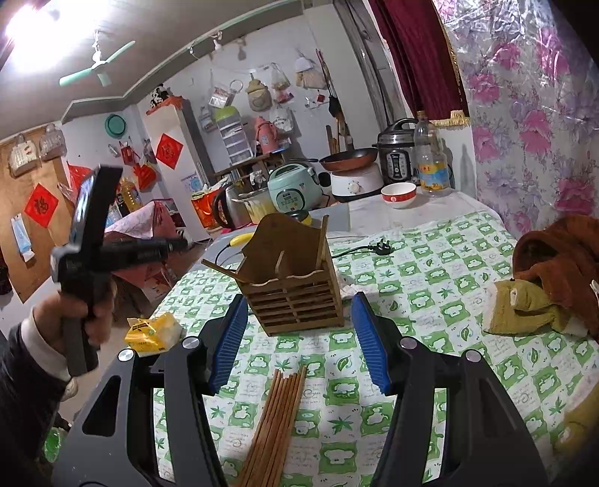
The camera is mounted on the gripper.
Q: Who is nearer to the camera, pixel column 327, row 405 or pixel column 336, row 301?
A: Pixel column 327, row 405
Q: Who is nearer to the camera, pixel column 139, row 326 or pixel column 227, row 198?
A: Pixel column 139, row 326
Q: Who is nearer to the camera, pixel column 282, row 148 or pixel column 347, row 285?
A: Pixel column 347, row 285
